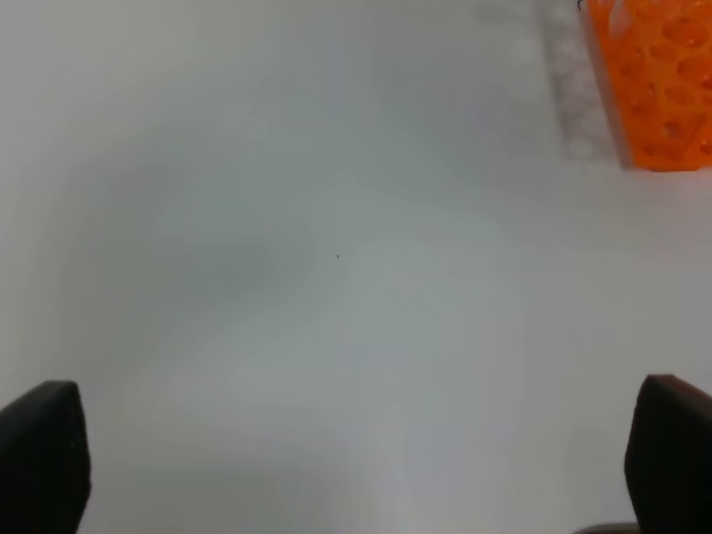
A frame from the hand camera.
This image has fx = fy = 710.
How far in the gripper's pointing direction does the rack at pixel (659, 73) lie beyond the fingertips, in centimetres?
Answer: Approx. 35.2 centimetres.
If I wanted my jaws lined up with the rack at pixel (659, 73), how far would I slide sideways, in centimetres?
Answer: Around 19.6 centimetres right.
